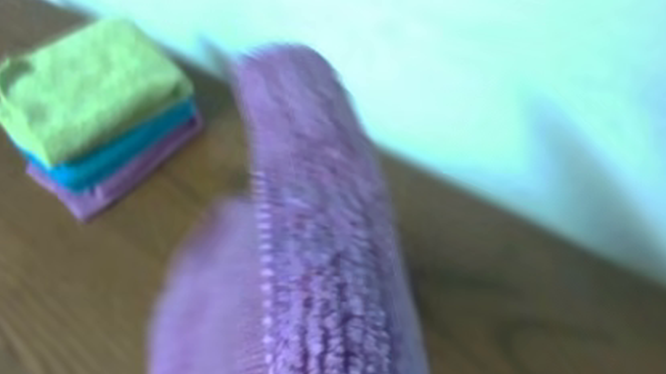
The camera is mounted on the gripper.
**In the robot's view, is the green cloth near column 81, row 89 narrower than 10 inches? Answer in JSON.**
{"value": true}

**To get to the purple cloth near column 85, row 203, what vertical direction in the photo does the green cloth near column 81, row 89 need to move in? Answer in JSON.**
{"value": "down"}

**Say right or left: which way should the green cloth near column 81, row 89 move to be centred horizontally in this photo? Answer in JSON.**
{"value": "right"}

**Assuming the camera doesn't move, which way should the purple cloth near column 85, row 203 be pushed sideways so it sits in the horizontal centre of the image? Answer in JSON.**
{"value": "right"}

